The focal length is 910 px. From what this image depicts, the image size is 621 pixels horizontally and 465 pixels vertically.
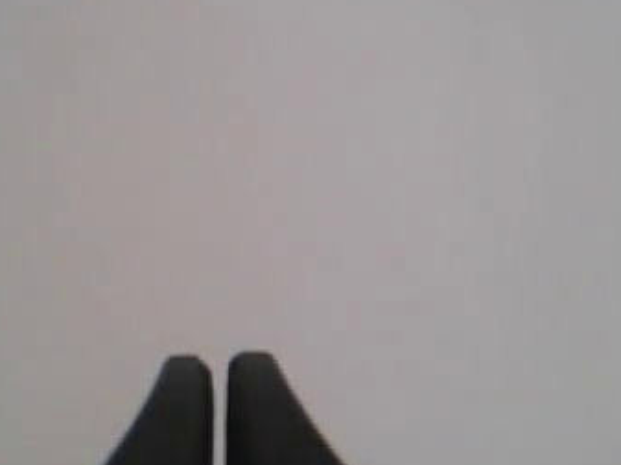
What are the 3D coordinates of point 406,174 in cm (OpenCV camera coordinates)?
(6.7, -4.1, 64.3)

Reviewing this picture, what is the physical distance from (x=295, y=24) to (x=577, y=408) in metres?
0.336

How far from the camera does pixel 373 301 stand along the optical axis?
654 millimetres

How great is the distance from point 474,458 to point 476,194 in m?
0.190

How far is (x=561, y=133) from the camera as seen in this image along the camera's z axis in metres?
0.649

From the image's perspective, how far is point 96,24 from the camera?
60.8 cm

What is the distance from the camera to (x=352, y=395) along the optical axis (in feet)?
2.177

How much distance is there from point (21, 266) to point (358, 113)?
0.259 metres

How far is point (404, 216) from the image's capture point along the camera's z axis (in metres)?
0.647

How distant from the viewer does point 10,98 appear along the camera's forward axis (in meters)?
0.609

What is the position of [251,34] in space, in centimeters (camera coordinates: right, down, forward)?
(-4.0, -13.7, 62.0)

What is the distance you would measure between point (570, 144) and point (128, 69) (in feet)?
1.022

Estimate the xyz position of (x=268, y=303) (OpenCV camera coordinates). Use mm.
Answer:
(-30, 50, 646)

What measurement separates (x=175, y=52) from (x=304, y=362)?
0.237 metres

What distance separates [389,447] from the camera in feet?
2.204

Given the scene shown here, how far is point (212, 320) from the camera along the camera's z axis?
643 millimetres

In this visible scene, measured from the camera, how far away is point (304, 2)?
62.1 cm

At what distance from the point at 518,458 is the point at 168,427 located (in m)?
0.621
